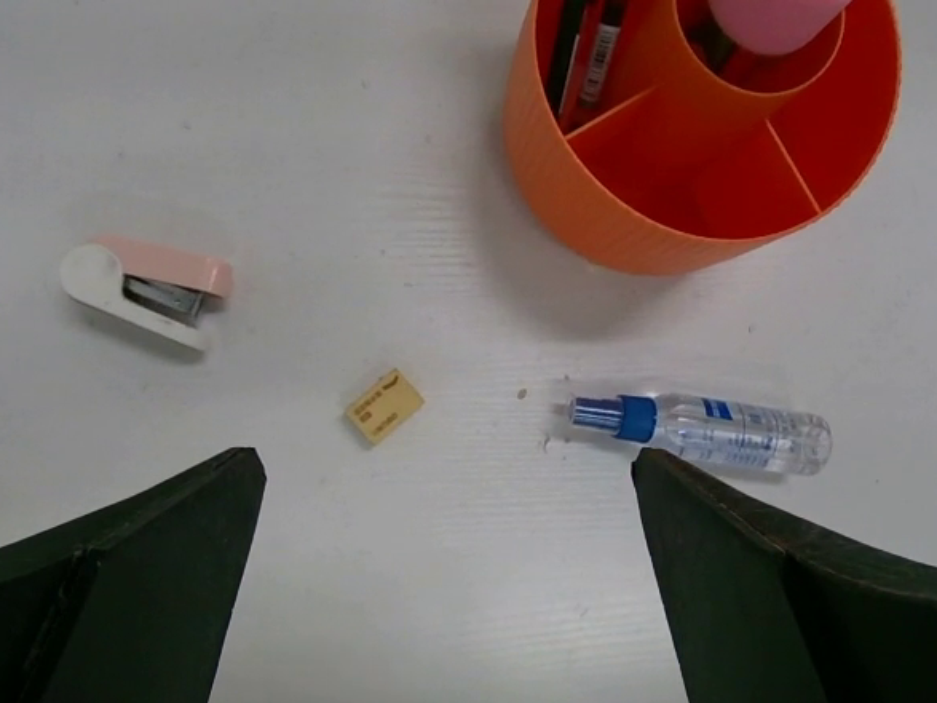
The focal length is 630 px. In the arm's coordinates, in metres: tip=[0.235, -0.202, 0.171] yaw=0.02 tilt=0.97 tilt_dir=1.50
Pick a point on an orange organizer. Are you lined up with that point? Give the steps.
Orange organizer: pixel (699, 166)
Where the gripper would land if lowered vertically: (419, 448)
Error right in the image: about 0.112 m
Error up in the image: about 0.116 m
Image right, in the arm's axes = (cos(yaw), sin(yaw)) = (cos(0.02), sin(0.02)) = (1.000, 0.020)
Image up, in the arm's axes = (-sin(yaw), cos(yaw)) = (-0.020, 1.000)
Move = error right * image right + error up * image up = 0.112 * (1.000, 0.020) + 0.116 * (-0.020, 1.000) = (0.110, 0.118) m
Target = tip + move = (0.235, -0.202) + (0.110, 0.118) = (0.345, -0.084) m
Length of the move = sqrt(0.110^2 + 0.118^2) = 0.161 m
Lined up (within 0.02 m)? 0.161 >= 0.02, so no
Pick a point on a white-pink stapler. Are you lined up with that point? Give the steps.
White-pink stapler: pixel (154, 286)
Where the gripper would land if lowered vertically: (419, 448)
Error right in the image: about -0.117 m
Error up in the image: about 0.071 m
Image right, in the arm's axes = (cos(yaw), sin(yaw)) = (cos(0.02), sin(0.02)) = (1.000, 0.020)
Image up, in the arm's axes = (-sin(yaw), cos(yaw)) = (-0.020, 1.000)
Move = error right * image right + error up * image up = -0.117 * (1.000, 0.020) + 0.071 * (-0.020, 1.000) = (-0.118, 0.069) m
Target = tip + move = (0.235, -0.202) + (-0.118, 0.069) = (0.117, -0.133) m
Length of the move = sqrt((-0.118)^2 + 0.069^2) = 0.137 m
Lined up (within 0.02 m)? 0.137 >= 0.02, so no
